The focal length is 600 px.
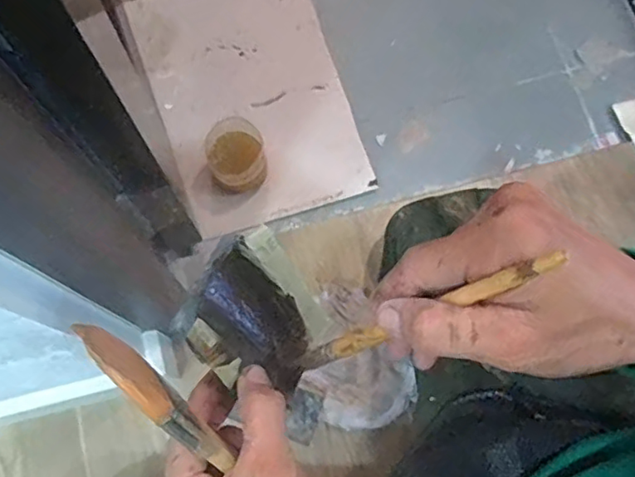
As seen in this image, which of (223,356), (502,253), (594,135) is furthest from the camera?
(594,135)

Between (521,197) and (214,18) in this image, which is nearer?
(521,197)

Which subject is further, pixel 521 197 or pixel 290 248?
pixel 290 248

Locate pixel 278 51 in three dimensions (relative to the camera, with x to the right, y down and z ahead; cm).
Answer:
(-5.8, -27.5, 90.4)

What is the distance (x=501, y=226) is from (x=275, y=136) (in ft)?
2.165

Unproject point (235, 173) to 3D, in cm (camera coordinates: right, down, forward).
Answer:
(-10.8, -8.5, 79.4)

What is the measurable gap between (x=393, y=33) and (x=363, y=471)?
2.008 ft

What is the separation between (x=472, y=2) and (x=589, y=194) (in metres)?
0.337

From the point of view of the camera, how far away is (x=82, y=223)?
66.1 cm

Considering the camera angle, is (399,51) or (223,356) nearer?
(223,356)

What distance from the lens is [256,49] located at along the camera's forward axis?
0.905 meters

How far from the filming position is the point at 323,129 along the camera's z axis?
87.6 cm

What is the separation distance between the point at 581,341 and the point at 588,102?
748 mm

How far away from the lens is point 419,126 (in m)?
0.888

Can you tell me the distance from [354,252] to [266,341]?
461 millimetres

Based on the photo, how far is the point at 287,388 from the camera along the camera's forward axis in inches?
14.00

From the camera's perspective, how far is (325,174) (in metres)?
0.853

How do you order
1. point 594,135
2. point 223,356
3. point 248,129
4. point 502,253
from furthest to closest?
point 594,135, point 248,129, point 223,356, point 502,253

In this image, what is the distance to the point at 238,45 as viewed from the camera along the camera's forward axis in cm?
90.3

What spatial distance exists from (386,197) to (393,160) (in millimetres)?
62

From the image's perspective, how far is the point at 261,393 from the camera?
30.1 centimetres

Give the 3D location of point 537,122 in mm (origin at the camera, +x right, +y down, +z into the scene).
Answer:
(316, -166, 890)

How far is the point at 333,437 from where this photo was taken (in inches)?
28.99
